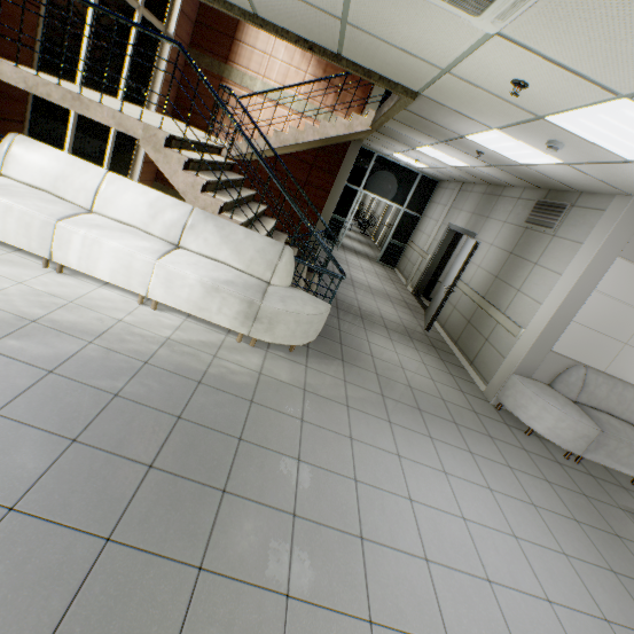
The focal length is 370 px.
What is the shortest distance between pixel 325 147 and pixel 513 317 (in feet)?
22.0

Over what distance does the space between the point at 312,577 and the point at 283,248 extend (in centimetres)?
335

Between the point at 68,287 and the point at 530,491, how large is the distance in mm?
5312

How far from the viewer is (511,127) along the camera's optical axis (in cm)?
397

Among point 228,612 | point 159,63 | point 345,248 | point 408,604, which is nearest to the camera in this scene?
point 228,612

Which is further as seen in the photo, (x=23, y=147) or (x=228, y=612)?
(x=23, y=147)

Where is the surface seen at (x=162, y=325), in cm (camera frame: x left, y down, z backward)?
(166, 8, -390)

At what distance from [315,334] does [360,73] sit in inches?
122

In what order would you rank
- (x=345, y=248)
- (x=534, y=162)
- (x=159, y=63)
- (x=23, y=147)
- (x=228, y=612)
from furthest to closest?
(x=345, y=248) > (x=159, y=63) > (x=534, y=162) > (x=23, y=147) > (x=228, y=612)

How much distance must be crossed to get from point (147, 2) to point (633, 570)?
36.8 feet

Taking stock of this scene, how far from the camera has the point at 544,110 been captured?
10.4 ft

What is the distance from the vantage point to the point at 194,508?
89.8 inches

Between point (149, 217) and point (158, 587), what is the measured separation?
369cm

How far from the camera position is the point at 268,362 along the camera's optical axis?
410 centimetres

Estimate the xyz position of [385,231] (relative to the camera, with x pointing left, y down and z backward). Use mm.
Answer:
(-3099, -3942, -16565)

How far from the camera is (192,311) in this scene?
13.3 ft

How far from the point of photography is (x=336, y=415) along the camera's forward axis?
3.75m

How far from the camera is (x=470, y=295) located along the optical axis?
24.2 ft

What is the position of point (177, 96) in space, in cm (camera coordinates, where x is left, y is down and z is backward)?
(372, -585, -939)

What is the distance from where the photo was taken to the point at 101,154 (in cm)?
760

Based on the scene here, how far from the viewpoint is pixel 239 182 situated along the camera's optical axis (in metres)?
6.64

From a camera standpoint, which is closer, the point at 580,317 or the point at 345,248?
the point at 580,317

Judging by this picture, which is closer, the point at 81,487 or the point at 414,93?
the point at 81,487
